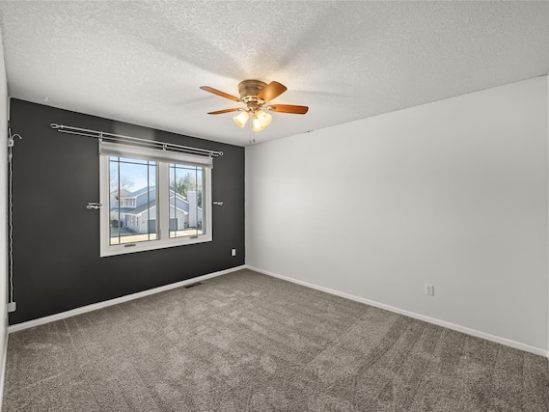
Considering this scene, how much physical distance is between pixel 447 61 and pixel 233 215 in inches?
150

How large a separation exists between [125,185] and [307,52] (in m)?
2.94

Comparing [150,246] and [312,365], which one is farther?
[150,246]

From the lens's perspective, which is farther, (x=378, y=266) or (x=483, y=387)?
(x=378, y=266)

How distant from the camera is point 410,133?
2.90 m

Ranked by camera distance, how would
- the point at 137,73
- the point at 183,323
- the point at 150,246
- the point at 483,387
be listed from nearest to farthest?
the point at 483,387 < the point at 137,73 < the point at 183,323 < the point at 150,246

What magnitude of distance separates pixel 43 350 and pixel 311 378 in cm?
234

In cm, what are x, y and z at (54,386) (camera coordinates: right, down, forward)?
(-157, 129, 197)

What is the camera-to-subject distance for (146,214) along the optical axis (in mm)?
3837

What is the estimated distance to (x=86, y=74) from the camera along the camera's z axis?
2262 mm

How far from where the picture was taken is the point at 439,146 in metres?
2.70

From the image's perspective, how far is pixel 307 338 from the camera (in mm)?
2542

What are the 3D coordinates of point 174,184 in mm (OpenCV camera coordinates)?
(-1527, -325, 4117)

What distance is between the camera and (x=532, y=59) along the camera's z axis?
1.89m

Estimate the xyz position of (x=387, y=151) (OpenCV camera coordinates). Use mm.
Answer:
(1362, -650, 3108)

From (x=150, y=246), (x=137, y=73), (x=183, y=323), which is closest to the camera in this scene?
(x=137, y=73)

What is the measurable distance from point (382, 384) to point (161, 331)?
210 cm

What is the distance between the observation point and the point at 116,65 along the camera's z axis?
2106 mm

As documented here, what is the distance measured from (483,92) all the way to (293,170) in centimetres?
252

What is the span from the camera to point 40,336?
2.67 meters

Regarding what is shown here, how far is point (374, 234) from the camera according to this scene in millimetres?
3248

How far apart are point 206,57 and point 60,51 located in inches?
40.1

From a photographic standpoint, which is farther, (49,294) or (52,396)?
(49,294)
